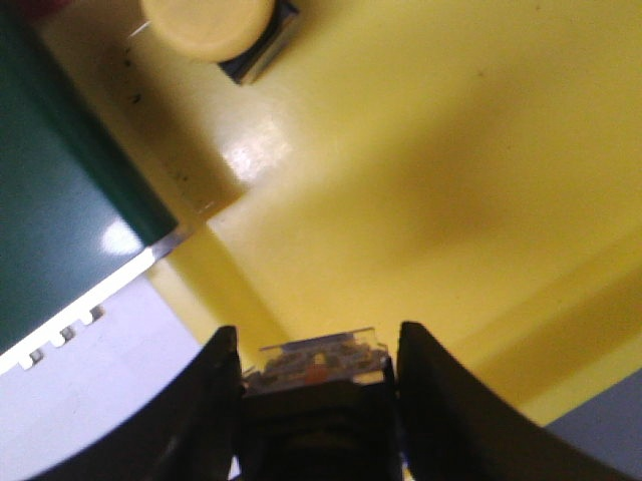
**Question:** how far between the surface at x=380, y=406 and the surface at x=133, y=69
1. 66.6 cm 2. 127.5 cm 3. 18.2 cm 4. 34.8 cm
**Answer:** 3. 18.2 cm

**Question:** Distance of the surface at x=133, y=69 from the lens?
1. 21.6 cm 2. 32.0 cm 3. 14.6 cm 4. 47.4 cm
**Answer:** 1. 21.6 cm

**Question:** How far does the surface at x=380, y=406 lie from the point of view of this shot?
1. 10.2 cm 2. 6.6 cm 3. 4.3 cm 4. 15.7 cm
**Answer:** 1. 10.2 cm

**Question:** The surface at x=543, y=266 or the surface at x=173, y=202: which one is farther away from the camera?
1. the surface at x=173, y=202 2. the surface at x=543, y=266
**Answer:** 2. the surface at x=543, y=266

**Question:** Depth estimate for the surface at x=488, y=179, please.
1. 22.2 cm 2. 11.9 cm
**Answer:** 1. 22.2 cm

